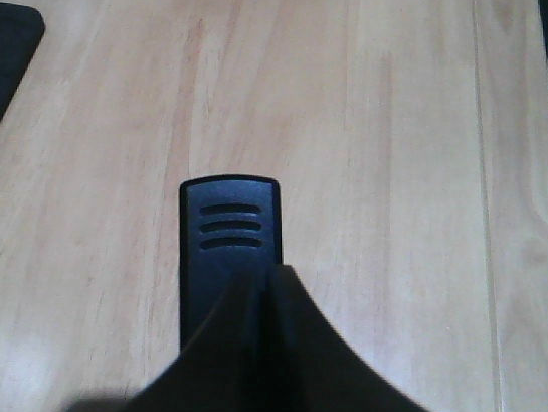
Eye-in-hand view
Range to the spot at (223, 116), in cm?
27.6
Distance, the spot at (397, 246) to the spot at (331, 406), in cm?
18.4
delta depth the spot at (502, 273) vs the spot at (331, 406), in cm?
17.0
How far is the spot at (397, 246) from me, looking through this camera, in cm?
24.3
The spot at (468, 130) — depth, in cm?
26.8
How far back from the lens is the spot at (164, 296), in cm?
23.0
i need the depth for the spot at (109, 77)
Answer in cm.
28.4
